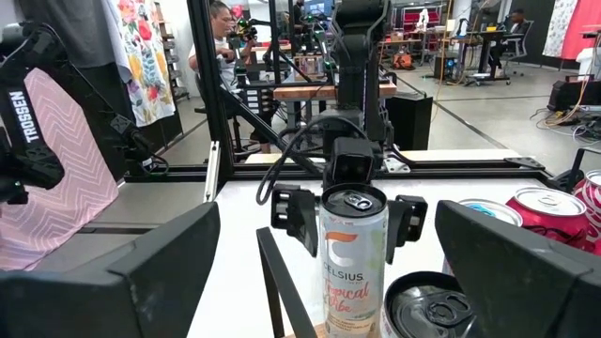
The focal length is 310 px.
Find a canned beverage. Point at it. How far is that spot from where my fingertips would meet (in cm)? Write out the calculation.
Where the fingertips would meet: pixel (328, 221), depth ≈ 10.9 cm
Canned beverage: pixel (353, 209), depth ≈ 24.1 cm
Ahead = object depth - fingertip depth = 24.1 - 10.9 = 13.2 cm
Right of the fingertips ≈ 3.3 cm
Down from the fingertips ≈ 1.4 cm
Total distance = √(ahead² + right² + down²) = √(13.2² + 3.3² + 1.4²) = 13.7 cm
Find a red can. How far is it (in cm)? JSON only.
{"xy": [551, 210], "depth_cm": 27.5}
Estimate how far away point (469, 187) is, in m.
0.662
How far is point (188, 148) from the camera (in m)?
3.663
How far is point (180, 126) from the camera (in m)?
4.265
